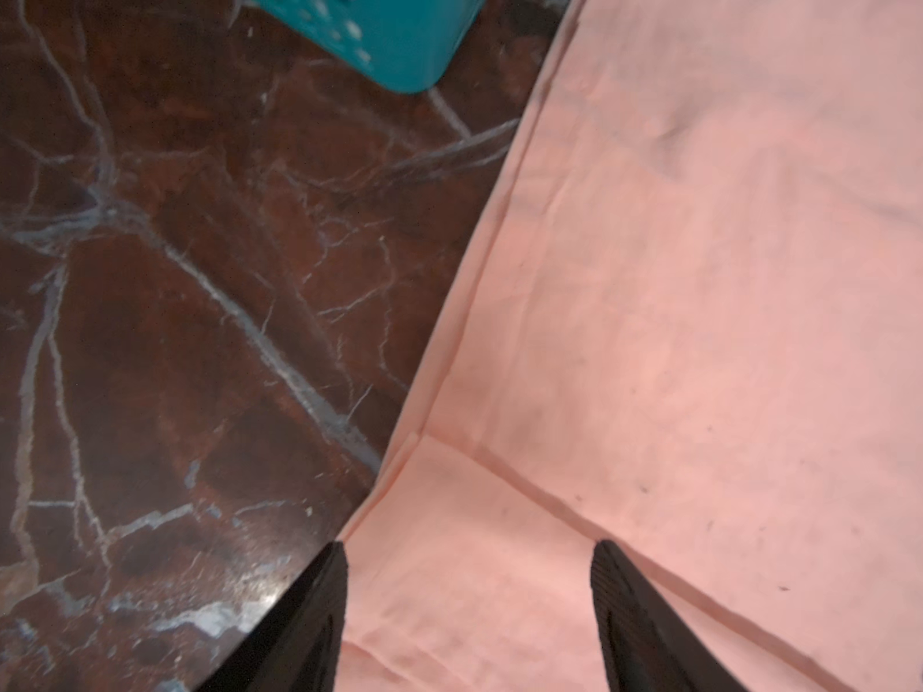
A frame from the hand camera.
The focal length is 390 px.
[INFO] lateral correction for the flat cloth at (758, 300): right
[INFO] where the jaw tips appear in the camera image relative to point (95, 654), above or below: above
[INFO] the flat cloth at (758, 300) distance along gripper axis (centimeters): 8.6
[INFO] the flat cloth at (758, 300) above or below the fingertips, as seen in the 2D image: above
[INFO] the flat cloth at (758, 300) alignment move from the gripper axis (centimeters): right by 11.9, then up by 3.2
